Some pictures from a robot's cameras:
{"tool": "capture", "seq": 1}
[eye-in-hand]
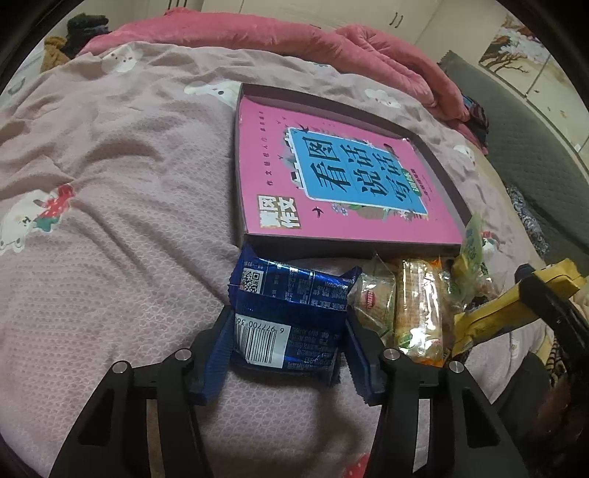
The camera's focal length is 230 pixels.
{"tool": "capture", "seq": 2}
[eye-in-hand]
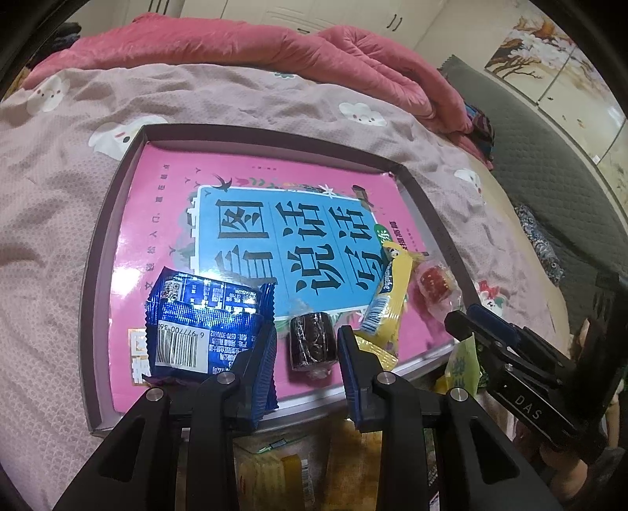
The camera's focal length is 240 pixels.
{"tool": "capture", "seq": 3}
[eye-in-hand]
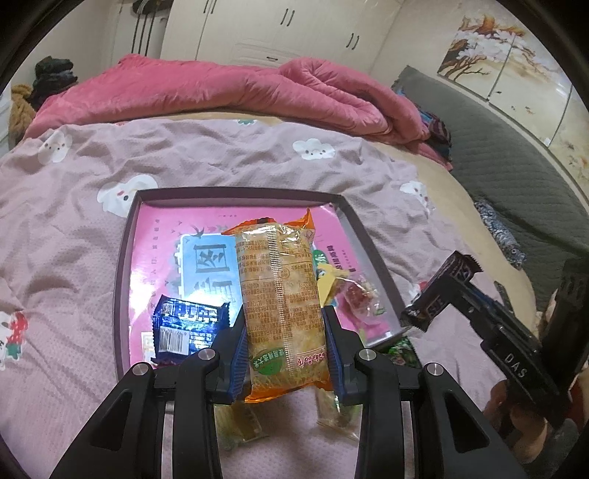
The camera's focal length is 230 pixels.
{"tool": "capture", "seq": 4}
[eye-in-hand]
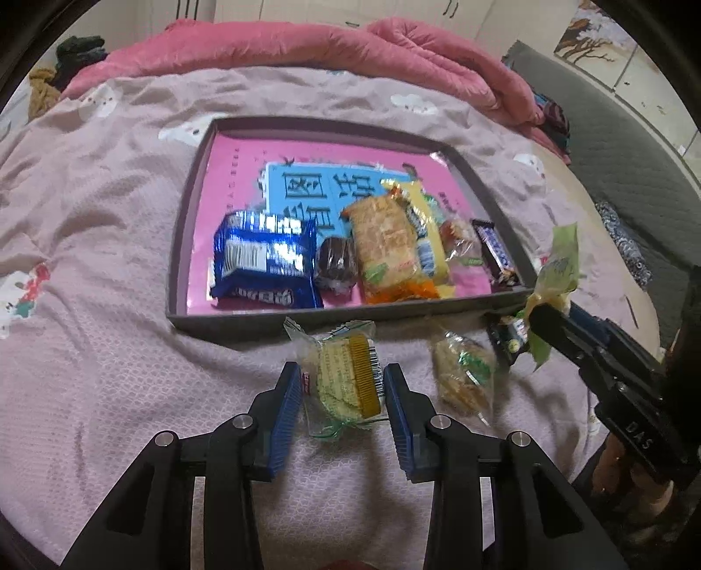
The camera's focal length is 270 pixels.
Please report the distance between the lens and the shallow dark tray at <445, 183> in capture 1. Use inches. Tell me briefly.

Somewhere near 10.9 inches.

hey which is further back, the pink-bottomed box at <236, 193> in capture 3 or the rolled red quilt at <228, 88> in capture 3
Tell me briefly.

It's the rolled red quilt.

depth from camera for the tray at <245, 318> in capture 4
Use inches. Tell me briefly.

5.2 inches or so.

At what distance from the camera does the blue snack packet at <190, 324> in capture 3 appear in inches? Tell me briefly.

The camera is 6.6 inches from the blue snack packet at <190, 324> in capture 3.

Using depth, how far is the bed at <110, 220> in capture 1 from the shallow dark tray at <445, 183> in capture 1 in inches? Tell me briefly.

Straight line: 15.7 inches.

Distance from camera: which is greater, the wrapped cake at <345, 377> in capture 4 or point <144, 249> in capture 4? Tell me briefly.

The farther one is point <144, 249> in capture 4.

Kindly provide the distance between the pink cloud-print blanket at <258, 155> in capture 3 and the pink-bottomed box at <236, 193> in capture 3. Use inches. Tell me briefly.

Somewhere around 4.7 inches.

